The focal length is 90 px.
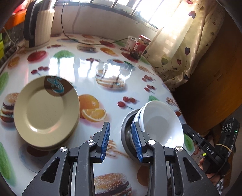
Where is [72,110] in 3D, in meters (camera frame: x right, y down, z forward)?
(-0.084, 0.017, 0.148)

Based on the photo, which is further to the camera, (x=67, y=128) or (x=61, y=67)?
(x=61, y=67)

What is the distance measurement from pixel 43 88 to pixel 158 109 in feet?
0.78

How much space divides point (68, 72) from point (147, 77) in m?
0.32

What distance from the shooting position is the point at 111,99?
240mm

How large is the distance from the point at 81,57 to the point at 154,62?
0.50 metres

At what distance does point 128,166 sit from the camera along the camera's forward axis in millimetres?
156

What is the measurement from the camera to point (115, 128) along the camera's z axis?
198 millimetres

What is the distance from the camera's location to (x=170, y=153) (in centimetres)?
6.1

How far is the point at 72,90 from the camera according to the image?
0.17 m

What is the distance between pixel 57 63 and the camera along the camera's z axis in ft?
0.76

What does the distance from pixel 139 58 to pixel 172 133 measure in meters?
0.47

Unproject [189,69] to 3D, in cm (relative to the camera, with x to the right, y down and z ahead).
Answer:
(47.7, -22.2, 48.7)

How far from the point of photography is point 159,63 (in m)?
0.57

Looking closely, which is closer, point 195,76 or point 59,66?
point 59,66

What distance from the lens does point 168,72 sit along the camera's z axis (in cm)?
60.6

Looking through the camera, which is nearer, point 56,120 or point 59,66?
point 56,120
